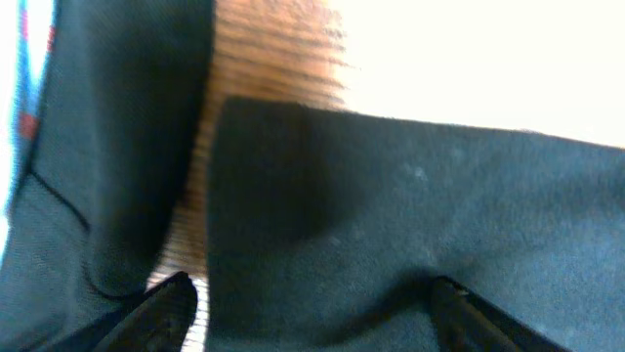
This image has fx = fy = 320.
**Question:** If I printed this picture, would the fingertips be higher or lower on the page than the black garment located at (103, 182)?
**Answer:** Lower.

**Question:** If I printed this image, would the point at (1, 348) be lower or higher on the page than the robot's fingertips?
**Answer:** Lower.

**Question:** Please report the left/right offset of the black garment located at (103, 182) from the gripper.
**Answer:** Left 54 millimetres.

